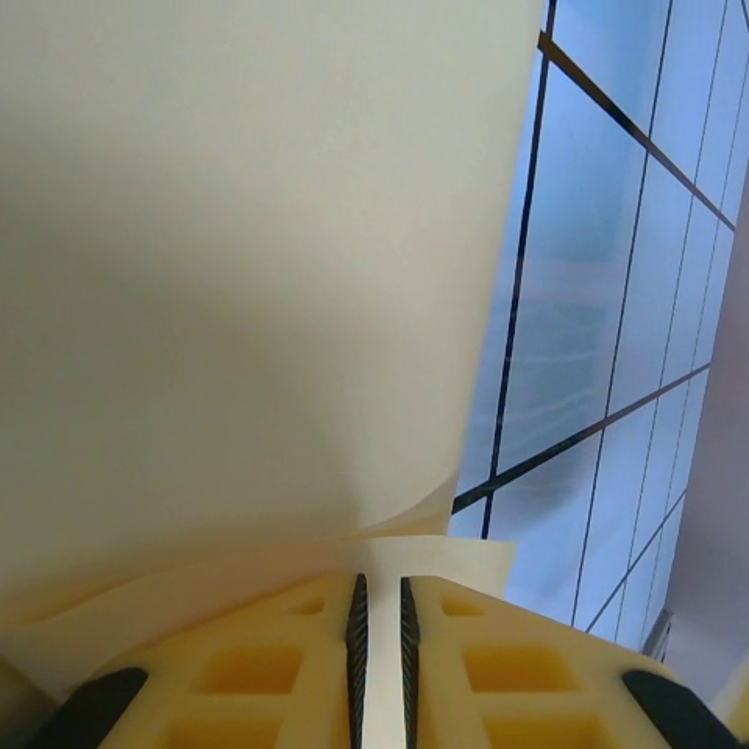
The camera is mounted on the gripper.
End effector frame, image vertical: up or down toward the curled sheet @ (233, 206)? Format: JSON
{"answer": "up"}
Relative to my fingertips, how far to the side is the curled sheet @ (233, 206)? Answer in m. Format: JSON Use signs: + is right.
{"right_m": -0.018}
Compute the depth of the curled sheet @ (233, 206) in camera coordinates. Answer in m. Format: JSON
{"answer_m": 0.071}
